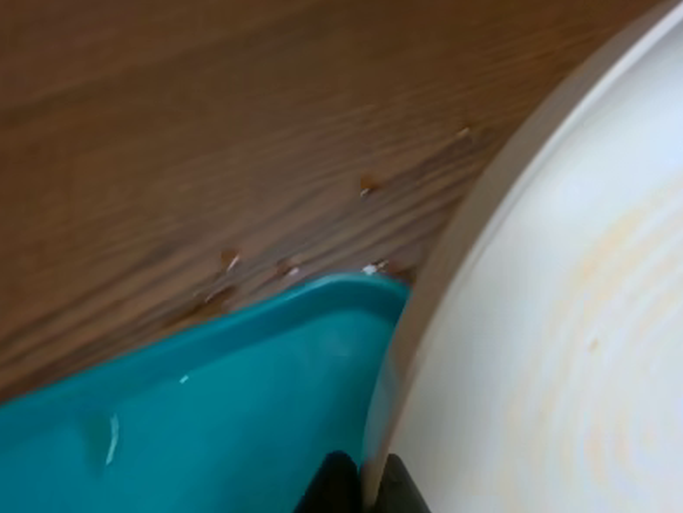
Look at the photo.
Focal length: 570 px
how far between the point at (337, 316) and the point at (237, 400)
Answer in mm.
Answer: 59 mm.
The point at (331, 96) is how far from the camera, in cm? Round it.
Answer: 30 cm.
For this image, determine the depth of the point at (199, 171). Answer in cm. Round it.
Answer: 29 cm.
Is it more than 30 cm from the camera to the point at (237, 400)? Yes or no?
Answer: No.
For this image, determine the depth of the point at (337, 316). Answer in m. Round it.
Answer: 0.27 m.
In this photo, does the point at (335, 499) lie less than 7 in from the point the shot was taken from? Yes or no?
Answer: Yes.
